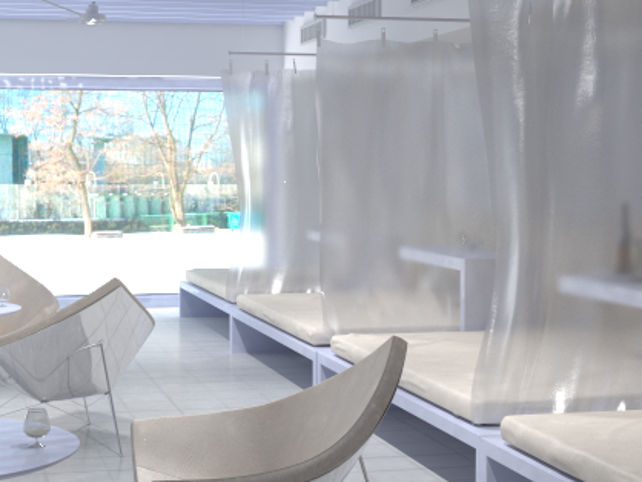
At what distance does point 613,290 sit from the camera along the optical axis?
4785 millimetres

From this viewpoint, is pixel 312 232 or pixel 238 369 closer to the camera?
pixel 238 369

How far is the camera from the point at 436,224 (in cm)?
699

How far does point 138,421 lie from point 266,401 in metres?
3.09

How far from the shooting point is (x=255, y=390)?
7.45m

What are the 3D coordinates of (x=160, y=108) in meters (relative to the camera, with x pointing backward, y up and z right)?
(-13.35, 1.31, -1.58)

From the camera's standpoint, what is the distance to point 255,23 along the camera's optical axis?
11.7 metres

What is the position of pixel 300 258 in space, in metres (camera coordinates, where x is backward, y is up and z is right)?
(-9.06, -0.12, -0.14)

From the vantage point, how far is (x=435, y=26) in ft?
26.5

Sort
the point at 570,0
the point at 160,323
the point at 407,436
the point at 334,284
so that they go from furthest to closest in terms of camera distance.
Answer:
the point at 160,323, the point at 334,284, the point at 407,436, the point at 570,0

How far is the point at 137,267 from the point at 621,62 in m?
9.14

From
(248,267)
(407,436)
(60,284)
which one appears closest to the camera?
(407,436)

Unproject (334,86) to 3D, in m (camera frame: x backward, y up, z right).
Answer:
(-6.77, 0.77, 0.06)

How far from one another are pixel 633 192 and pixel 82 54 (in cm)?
741

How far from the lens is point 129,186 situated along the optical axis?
13318 millimetres

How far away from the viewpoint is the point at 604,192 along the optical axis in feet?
15.6

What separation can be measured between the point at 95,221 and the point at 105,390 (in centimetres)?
737

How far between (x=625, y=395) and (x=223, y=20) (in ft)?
24.5

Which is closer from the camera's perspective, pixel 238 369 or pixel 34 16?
pixel 238 369

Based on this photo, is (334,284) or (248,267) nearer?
(334,284)

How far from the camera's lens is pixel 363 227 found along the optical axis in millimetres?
6871

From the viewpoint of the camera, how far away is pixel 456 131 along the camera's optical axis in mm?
6944

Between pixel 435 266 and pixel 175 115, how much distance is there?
6855 millimetres
